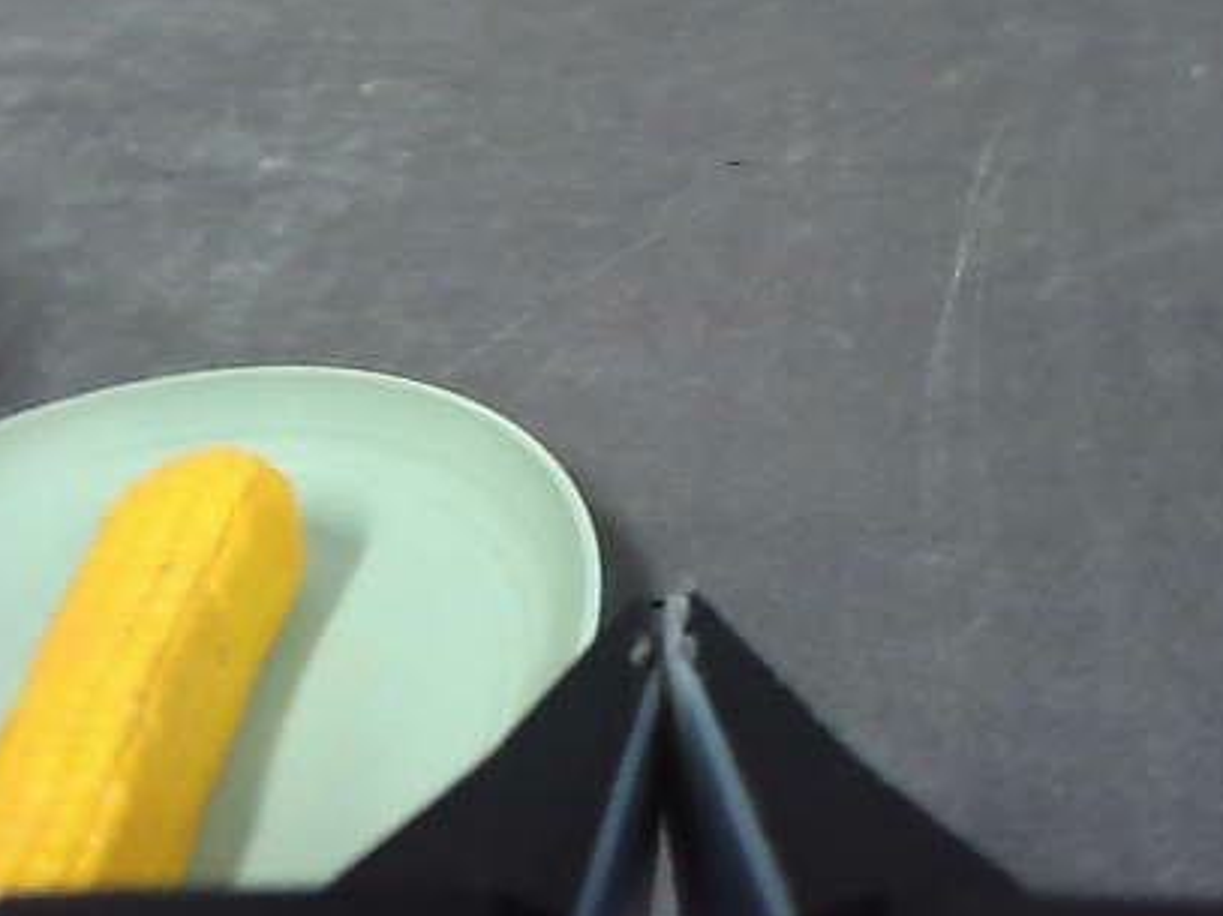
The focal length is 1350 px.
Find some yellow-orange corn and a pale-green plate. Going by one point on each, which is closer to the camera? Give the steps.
Yellow-orange corn: at (136, 677), depth: about 25.3 cm
Pale-green plate: at (449, 524), depth: about 33.5 cm
Compare the depths: 25.3 < 33.5
Answer: yellow-orange corn
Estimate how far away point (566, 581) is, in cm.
29.9
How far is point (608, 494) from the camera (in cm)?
35.5
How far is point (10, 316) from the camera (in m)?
0.457
